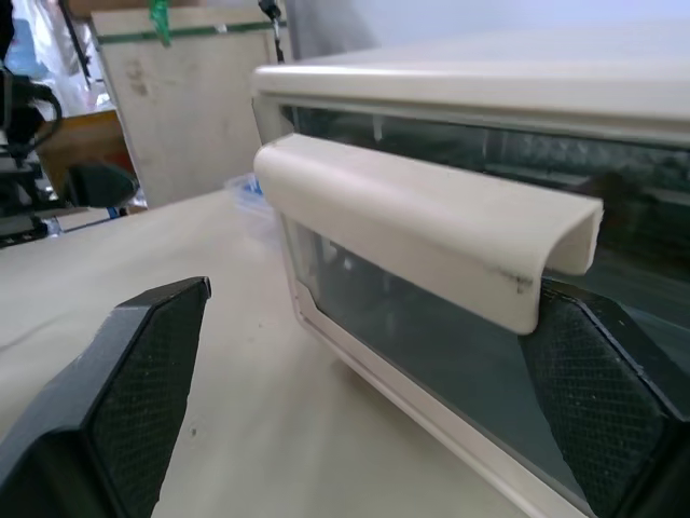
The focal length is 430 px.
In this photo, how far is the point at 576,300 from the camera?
0.077 metres

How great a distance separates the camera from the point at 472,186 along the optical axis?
107 millimetres

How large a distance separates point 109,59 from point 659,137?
3.164ft

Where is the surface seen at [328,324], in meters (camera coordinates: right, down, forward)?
(-0.007, 0.041, 0.264)

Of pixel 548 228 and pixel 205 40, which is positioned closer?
pixel 548 228

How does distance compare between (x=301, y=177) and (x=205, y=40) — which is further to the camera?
(x=205, y=40)

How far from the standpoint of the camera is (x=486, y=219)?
0.089 m

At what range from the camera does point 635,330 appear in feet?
0.227

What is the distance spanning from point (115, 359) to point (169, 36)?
964 millimetres

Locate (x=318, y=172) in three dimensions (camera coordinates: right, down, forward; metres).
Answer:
(-0.007, -0.029, 0.141)

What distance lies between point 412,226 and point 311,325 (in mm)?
185

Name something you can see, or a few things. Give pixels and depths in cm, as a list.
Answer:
- handle (421, 222): 10.1 cm

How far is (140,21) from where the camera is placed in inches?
32.63

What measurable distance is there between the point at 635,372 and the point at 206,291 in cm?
8.8

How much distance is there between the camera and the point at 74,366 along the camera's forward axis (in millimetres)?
64

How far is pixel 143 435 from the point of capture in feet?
0.222

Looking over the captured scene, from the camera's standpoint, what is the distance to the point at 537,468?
0.160 m

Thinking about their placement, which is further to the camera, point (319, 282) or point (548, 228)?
point (319, 282)
